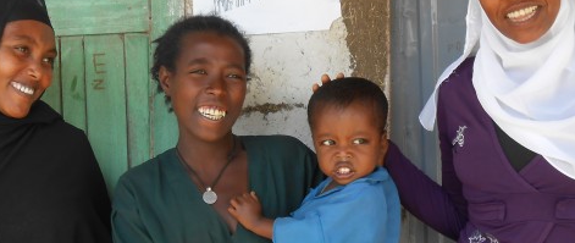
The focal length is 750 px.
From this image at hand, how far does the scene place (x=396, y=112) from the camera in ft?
8.79

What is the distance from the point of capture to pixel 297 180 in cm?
217

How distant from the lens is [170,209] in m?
2.01

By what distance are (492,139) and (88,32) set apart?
1.57 meters

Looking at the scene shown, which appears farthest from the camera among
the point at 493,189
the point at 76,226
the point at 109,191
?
the point at 109,191

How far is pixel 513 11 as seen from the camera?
190 centimetres

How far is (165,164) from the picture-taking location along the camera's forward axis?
82.8 inches

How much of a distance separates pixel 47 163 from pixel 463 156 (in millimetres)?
1224

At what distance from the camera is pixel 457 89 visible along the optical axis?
2.08 m

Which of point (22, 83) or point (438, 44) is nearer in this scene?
point (22, 83)

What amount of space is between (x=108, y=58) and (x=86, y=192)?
63 cm

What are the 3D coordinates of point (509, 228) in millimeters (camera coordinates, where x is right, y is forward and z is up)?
(554, 1896, -268)

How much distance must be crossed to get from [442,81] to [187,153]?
75 cm

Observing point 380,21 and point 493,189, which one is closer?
point 493,189

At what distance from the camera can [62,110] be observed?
9.25 feet

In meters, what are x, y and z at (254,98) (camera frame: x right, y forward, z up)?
(-0.12, 2.70, 0.08)

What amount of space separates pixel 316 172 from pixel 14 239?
0.90m

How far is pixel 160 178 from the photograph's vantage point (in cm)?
207

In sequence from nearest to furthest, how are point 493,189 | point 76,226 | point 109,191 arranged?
point 493,189 < point 76,226 < point 109,191

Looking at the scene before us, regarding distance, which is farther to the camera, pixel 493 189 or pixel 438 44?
pixel 438 44

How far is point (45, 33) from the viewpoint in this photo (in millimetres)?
2276

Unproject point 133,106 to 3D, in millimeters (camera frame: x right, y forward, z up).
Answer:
(-571, 2782, 54)

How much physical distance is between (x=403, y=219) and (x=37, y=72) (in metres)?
1.34
